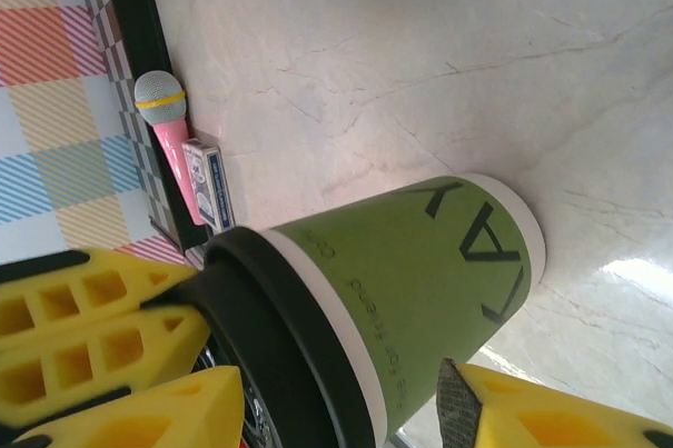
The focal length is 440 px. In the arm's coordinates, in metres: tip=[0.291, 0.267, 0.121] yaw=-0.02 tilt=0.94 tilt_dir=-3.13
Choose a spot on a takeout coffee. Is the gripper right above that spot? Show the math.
Takeout coffee: at (429, 267)
Where the gripper would land: (599, 231)
Gap right in the picture ≈ -0.021 m
Gap up in the picture ≈ 0.000 m
Picture right, in the arm's axes = (cos(yaw), sin(yaw)) = (cos(-0.02), sin(-0.02)) = (1.000, -0.020)
Picture up, in the arm's axes = (-sin(yaw), cos(yaw)) = (0.020, 1.000)
Move = gap right * picture right + gap up * picture up = -0.021 * (1.000, -0.020) + 0.000 * (0.020, 1.000) = (-0.021, 0.000) m
Goal = tip + move = (0.291, 0.267) + (-0.021, 0.000) = (0.270, 0.267) m
Length of the move = sqrt((-0.021)^2 + 0.000^2) = 0.021 m
Lined up (within 0.02 m)? 0.021 >= 0.02, so no
